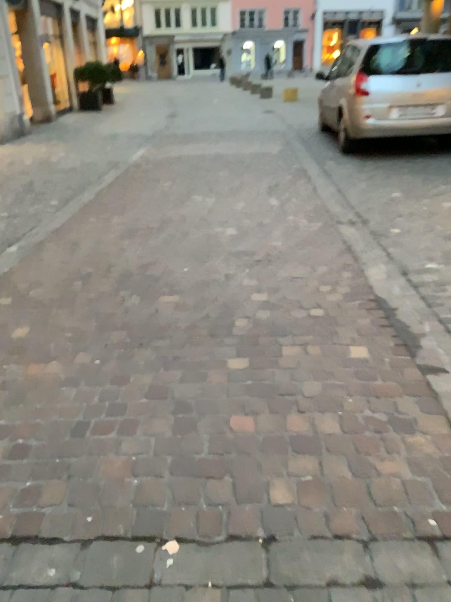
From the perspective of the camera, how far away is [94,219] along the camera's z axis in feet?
15.8

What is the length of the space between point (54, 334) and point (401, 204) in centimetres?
349

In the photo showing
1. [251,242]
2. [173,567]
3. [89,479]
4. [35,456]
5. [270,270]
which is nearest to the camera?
[173,567]

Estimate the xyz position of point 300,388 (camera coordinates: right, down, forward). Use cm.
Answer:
(33, 41, 219)

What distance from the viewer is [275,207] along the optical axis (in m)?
4.80

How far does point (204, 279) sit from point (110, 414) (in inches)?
58.0

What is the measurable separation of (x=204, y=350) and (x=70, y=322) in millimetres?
885

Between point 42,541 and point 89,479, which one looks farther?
point 89,479

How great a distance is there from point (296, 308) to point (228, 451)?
4.18 feet

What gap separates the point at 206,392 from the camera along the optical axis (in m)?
2.18

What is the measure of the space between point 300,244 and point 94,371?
2152 millimetres

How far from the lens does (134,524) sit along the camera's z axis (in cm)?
156

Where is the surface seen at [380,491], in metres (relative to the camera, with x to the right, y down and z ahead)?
(0.51, 0.64, 1.63)

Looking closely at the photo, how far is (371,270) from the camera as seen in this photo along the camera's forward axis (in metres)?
3.44

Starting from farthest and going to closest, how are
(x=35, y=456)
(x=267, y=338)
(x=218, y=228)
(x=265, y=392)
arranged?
1. (x=218, y=228)
2. (x=267, y=338)
3. (x=265, y=392)
4. (x=35, y=456)

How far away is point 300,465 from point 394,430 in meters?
0.42

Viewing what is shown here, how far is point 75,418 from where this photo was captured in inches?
80.7

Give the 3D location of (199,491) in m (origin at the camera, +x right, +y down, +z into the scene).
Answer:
(-0.08, 0.66, 1.66)

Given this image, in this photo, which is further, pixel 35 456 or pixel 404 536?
pixel 35 456

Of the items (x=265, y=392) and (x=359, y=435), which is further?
(x=265, y=392)

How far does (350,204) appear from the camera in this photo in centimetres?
484

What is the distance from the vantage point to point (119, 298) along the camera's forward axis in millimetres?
3143

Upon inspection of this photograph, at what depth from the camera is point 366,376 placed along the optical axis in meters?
2.26
